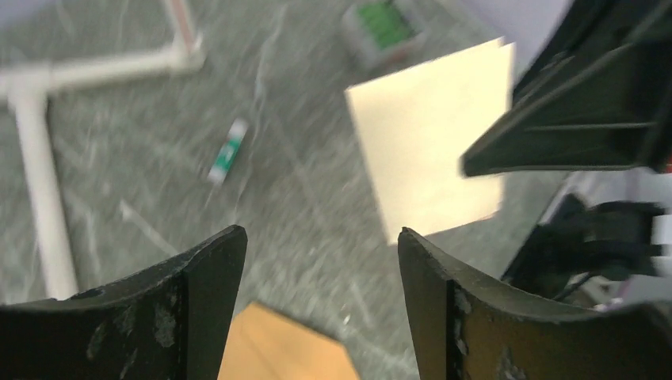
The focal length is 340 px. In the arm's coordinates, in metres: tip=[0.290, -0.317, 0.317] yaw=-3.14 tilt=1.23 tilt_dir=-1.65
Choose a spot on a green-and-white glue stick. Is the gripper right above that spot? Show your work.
Green-and-white glue stick: at (220, 168)
Where the gripper would land: (278, 281)
Offset right in the image ≈ -0.082 m
Offset up in the image ≈ 0.132 m
Image right, in the arm's axes = (cos(yaw), sin(yaw)) = (cos(-3.14), sin(-3.14)) = (-1.000, -0.002)
Image up, in the arm's axes = (-sin(yaw), cos(yaw)) = (0.002, -1.000)
Move = offset right × image right + offset up × image up = -0.082 × (-1.000, -0.002) + 0.132 × (0.002, -1.000) = (0.082, -0.132) m
New position = tip + move = (0.290, -0.317) + (0.082, -0.132) = (0.372, -0.449) m
Length of the move = √(0.082² + (-0.132)²) = 0.155 m
Lined up (within 0.02 m)? 0.155 ≥ 0.02, so no
